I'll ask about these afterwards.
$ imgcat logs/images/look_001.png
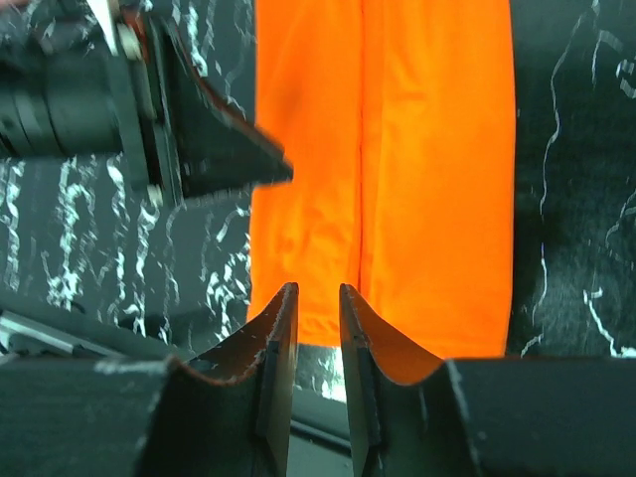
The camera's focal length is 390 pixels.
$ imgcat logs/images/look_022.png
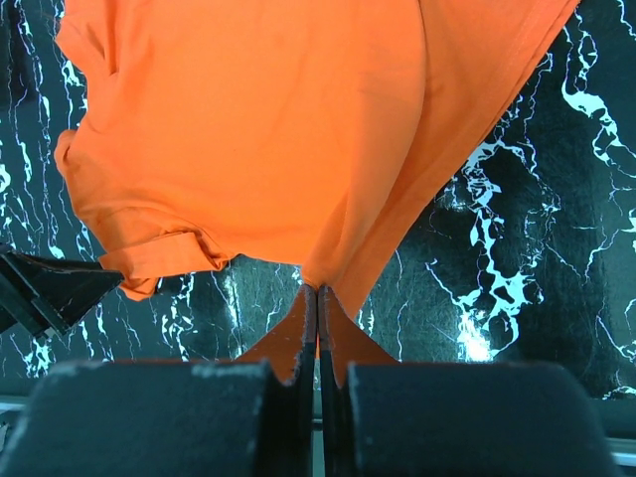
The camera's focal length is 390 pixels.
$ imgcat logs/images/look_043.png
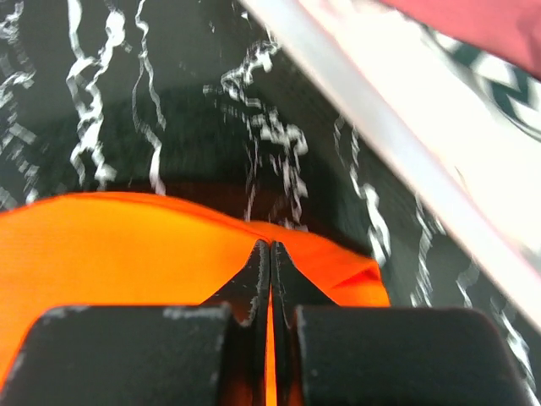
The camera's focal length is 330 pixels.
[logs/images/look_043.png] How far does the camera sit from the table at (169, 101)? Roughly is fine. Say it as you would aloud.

Twenty-two centimetres.

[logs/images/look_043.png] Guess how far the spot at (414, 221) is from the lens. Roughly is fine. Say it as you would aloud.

Twenty-two centimetres.

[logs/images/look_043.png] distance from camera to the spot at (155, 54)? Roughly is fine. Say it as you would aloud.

Twenty-one centimetres.

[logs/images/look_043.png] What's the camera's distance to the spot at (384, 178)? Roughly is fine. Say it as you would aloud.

Twenty-two centimetres.

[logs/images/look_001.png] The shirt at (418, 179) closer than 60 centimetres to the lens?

Yes.

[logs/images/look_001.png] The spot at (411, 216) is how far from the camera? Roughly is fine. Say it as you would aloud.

Thirty centimetres.

